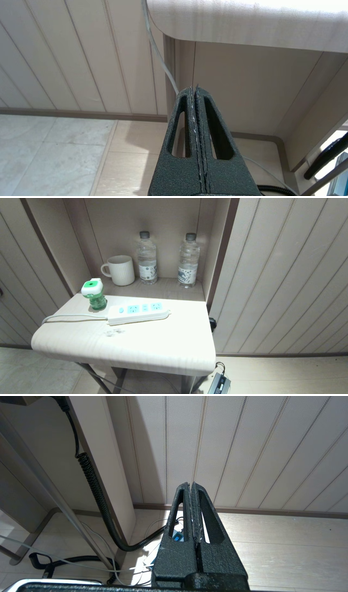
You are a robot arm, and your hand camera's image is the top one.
distance camera the small blue-labelled box @ column 347, row 182
around 70.9 cm
I want to know how far the point at column 135, row 33 is from the camera.
around 66.7 cm
Of the two, the point at column 21, row 39 and the point at column 13, row 92, which one is farther back?
the point at column 13, row 92
Say how far the small blue-labelled box @ column 347, row 182 is from the point at column 135, row 33.
around 90.2 cm
closer one? the point at column 288, row 156 / the point at column 26, row 117
the point at column 288, row 156
For the log: distance between the point at column 21, row 39 and the point at column 242, row 76?
around 81.1 cm
